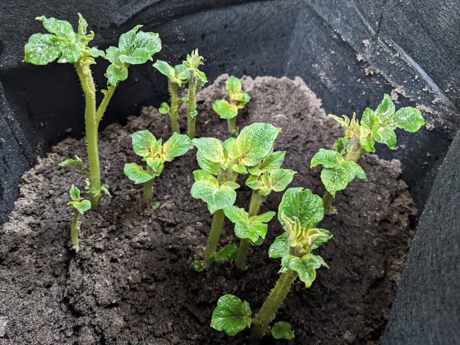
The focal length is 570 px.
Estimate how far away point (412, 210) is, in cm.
43.8
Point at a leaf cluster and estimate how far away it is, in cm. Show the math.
Position in the image: (154, 154)
Edges: (124, 172), (186, 135)
Size in pixels = sqrt((186 - 124)^2 + (172 - 135)^2) = 72 px
Actual size ≈ 5.2 cm
Distance = focal length * actual size / size in pixels = 570 * 5.2 / 72 = 41.2 cm
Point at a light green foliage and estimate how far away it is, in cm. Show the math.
Position in the image: (336, 170)
Edges: (313, 156), (365, 177)
Size in pixels = sqrt((365 - 313)^2 + (177 - 156)^2) = 56 px
Actual size ≈ 3.7 cm
Distance = focal length * actual size / size in pixels = 570 * 3.7 / 56 = 37.7 cm
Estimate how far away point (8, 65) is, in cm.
39.7
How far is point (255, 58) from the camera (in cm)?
51.8
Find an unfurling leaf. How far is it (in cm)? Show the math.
Position in the image: (231, 315)
Edges: (211, 324), (250, 307)
Size in pixels = sqrt((250 - 211)^2 + (324 - 307)^2) = 43 px
Actual size ≈ 2.6 cm
Distance = focal length * actual size / size in pixels = 570 * 2.6 / 43 = 34.5 cm
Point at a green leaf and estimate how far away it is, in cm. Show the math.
Position in the image: (301, 207)
Edges: (280, 202), (324, 213)
Size in pixels = sqrt((324 - 280)^2 + (213 - 202)^2) = 45 px
Actual size ≈ 2.6 cm
Distance = focal length * actual size / size in pixels = 570 * 2.6 / 45 = 32.9 cm
